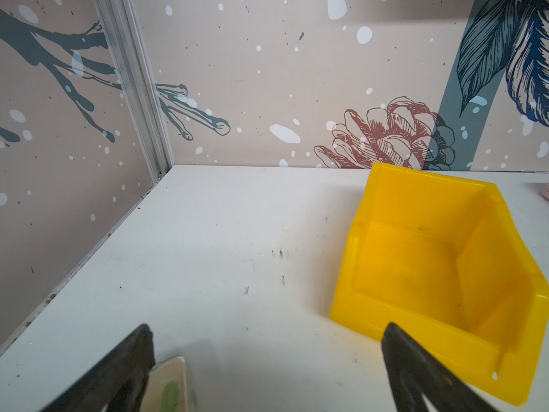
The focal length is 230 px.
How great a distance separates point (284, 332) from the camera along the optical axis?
0.210 meters

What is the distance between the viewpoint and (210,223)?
327 mm

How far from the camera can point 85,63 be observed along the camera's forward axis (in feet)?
1.079

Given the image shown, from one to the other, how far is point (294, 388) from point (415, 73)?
46.8 centimetres

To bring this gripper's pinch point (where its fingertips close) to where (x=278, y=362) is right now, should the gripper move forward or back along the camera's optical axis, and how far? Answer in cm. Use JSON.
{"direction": "forward", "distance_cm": 9.7}

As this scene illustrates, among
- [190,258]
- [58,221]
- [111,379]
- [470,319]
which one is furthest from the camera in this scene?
[58,221]

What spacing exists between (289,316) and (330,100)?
363mm

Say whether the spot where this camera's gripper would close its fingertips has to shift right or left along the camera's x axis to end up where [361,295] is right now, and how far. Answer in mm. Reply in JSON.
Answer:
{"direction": "right", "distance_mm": 74}

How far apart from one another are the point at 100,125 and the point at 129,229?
177mm

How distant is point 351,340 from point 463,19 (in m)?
0.467

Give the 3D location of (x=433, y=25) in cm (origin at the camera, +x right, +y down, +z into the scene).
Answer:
(25.1, -26.6, 36.9)

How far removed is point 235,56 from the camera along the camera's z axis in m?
0.403

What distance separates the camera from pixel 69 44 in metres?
0.303

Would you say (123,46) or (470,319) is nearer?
(470,319)

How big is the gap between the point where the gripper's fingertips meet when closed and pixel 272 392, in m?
0.115

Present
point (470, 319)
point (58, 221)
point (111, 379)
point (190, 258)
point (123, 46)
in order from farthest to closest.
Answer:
point (123, 46)
point (58, 221)
point (190, 258)
point (470, 319)
point (111, 379)

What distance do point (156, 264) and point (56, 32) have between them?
0.313 m

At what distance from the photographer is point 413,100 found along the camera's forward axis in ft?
1.395

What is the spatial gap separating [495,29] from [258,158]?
16.92 inches

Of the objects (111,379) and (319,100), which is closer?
(111,379)

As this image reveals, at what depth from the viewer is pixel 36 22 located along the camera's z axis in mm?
262

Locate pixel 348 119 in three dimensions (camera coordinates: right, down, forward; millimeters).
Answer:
(141, -156, 448)

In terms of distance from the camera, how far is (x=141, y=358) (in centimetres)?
8.6

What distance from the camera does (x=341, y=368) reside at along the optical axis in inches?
7.42

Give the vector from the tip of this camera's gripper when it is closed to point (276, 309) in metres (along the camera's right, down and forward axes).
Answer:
(0.007, 0.045, 0.132)

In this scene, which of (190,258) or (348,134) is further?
(348,134)

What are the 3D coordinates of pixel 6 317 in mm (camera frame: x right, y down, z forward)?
(-301, 116, 248)
